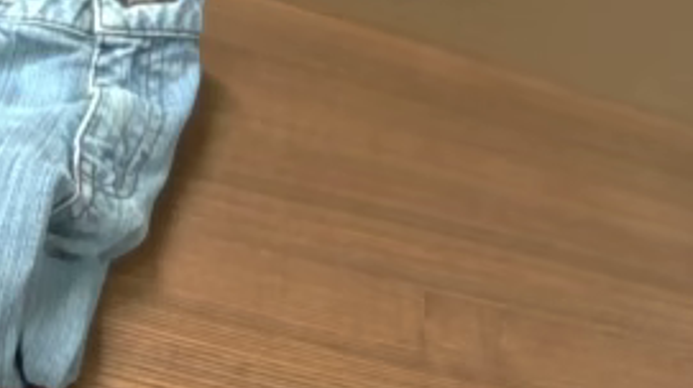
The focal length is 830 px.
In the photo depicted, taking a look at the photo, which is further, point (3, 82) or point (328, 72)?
point (328, 72)

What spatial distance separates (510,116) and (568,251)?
138 millimetres

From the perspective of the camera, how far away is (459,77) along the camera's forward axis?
0.591m

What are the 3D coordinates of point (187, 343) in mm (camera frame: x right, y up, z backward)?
(-61, -56, -325)

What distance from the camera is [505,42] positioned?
62.5 cm

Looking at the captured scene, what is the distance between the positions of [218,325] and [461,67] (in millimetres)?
337

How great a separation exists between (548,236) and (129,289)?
235 mm

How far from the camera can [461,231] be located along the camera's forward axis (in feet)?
1.451

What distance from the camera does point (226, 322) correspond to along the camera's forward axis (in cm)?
34.0

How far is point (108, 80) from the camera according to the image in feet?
1.271

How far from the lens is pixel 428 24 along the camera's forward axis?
2.029 feet

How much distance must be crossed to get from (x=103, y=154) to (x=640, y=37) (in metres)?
0.440

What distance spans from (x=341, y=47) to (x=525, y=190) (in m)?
0.169

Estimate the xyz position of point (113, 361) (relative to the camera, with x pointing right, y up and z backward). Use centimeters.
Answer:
(-8.4, -6.0, -30.7)

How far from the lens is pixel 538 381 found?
0.368 m

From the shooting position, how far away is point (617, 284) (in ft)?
1.462

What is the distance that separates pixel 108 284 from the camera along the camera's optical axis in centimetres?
33.5

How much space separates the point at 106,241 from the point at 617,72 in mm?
455

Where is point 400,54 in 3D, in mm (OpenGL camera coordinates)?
(39, 101, -593)
